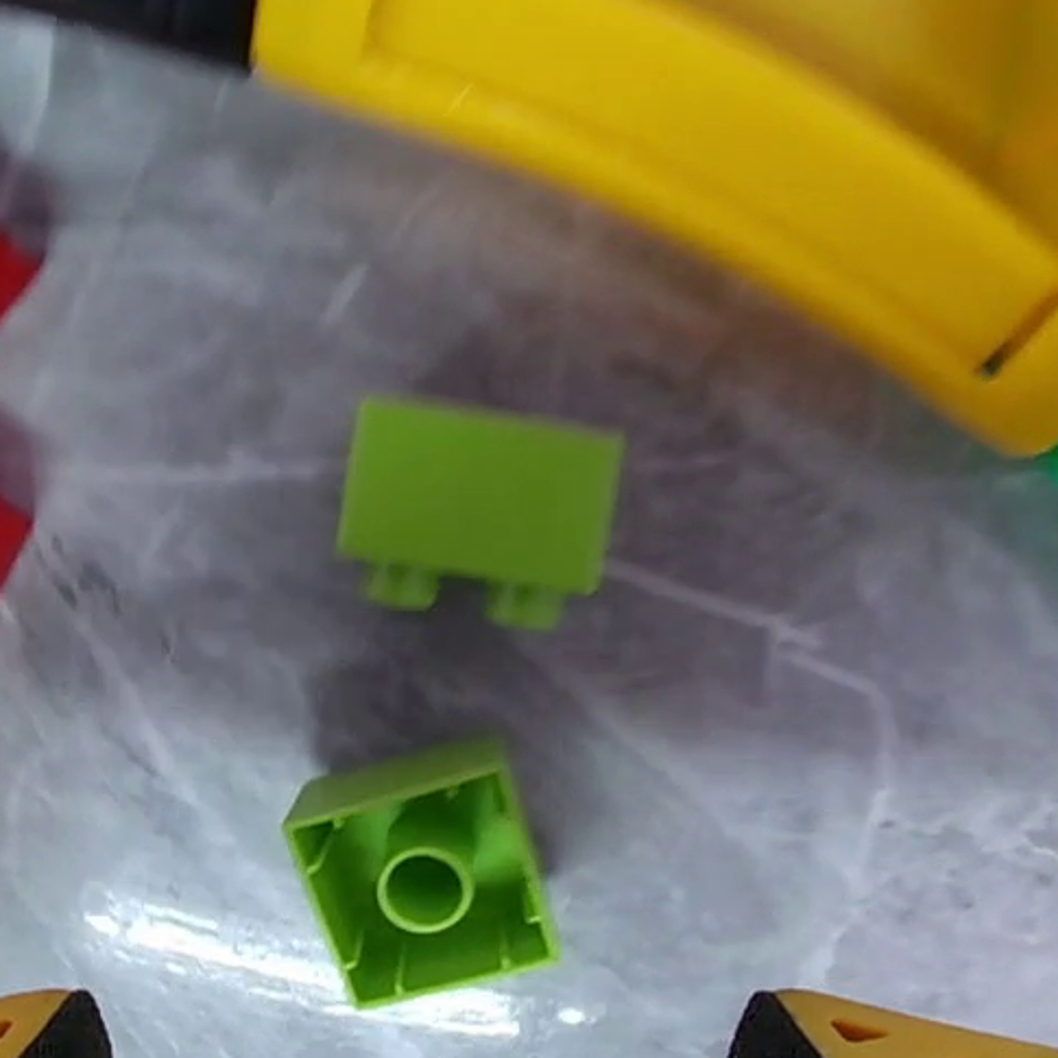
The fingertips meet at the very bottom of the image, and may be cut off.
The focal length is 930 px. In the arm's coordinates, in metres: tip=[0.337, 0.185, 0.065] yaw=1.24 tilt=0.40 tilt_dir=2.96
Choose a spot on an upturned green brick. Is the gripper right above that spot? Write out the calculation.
Upturned green brick: pixel (422, 871)
Going straight down, the gripper lands at: (441, 918)
Error right in the picture: about -0.004 m
Error up in the picture: about 0.005 m
Picture right, in the arm's axes = (cos(yaw), sin(yaw)) = (cos(1.24), sin(1.24)) = (0.325, 0.946)
Picture up, in the arm's axes = (-sin(yaw), cos(yaw)) = (-0.946, 0.325)
Move = error right * picture right + error up * picture up = -0.004 * (0.325, 0.946) + 0.005 * (-0.946, 0.325) = (-0.006, -0.002) m
Target = tip + move = (0.337, 0.185) + (-0.006, -0.002) = (0.331, 0.183) m
Length of the move = sqrt((-0.006)^2 + (-0.002)^2) = 0.006 m
Lined up (within 0.02 m)? 0.006 < 0.02, so yes
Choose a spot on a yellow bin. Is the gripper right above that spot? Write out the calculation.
Yellow bin: pixel (651, 118)
Going straight down, the gripper lands at: (441, 918)
Error right in the picture: about 0.025 m
Error up in the picture: about 0.102 m
Picture right, in the arm's axes = (cos(yaw), sin(yaw)) = (cos(1.24), sin(1.24)) = (0.325, 0.946)
Picture up, in the arm's axes = (-sin(yaw), cos(yaw)) = (-0.946, 0.325)
Move = error right * picture right + error up * picture up = 0.025 * (0.325, 0.946) + 0.102 * (-0.946, 0.325) = (-0.088, 0.057) m
Target = tip + move = (0.337, 0.185) + (-0.088, 0.057) = (0.249, 0.242) m
Length of the move = sqrt((-0.088)^2 + 0.057^2) = 0.105 m
Lined up (within 0.02 m)? 0.105 >= 0.02, so no
